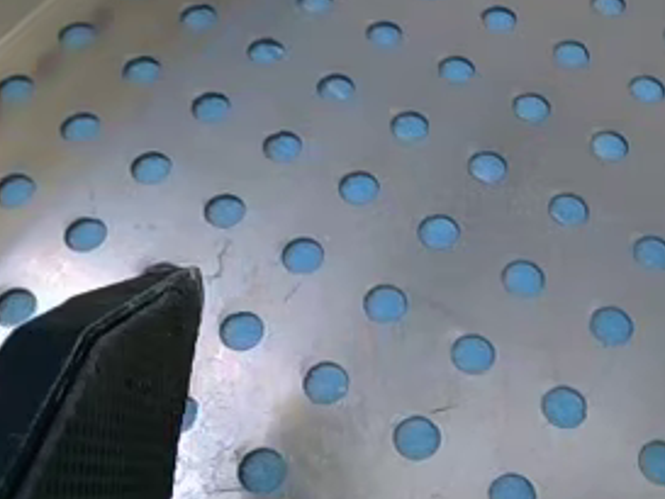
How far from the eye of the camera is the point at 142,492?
0.278 feet

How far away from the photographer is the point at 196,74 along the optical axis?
0.164 m

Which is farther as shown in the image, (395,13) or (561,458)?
(395,13)

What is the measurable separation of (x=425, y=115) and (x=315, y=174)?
22 millimetres

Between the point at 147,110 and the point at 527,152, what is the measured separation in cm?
6.3

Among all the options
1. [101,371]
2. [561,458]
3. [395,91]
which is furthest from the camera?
[395,91]

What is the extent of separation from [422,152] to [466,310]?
29 mm

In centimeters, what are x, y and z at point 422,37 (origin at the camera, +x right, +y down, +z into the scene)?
(1.6, -3.8, 16.7)

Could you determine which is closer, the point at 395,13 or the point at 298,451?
the point at 298,451

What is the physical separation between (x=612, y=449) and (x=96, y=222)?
0.274 ft

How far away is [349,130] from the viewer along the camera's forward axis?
157 mm

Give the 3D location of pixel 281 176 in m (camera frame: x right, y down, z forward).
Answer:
(-0.008, -0.012, 0.153)

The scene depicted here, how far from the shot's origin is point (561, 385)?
135mm

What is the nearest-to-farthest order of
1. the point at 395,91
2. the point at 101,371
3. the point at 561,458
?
the point at 101,371 < the point at 561,458 < the point at 395,91

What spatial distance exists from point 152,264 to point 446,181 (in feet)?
0.155

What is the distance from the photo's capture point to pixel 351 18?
0.170 metres

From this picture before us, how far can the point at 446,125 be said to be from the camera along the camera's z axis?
0.516ft

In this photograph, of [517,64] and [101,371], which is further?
[517,64]

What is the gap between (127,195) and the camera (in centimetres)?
15.2

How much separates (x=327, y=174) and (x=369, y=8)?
37mm

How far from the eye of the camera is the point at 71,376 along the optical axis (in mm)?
74

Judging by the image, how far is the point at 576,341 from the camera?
5.42 inches

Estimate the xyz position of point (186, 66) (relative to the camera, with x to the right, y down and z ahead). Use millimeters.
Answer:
(-24, -31, 165)
